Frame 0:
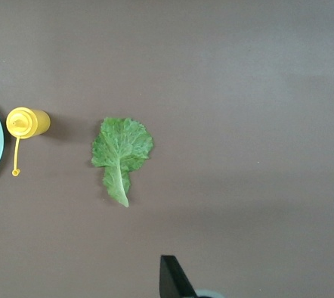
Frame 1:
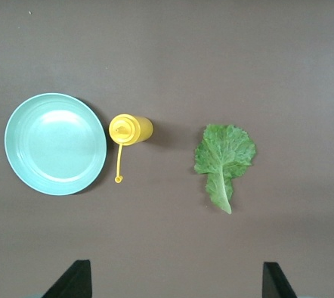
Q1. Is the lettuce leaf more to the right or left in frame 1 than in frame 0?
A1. right

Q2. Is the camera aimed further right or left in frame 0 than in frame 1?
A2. right

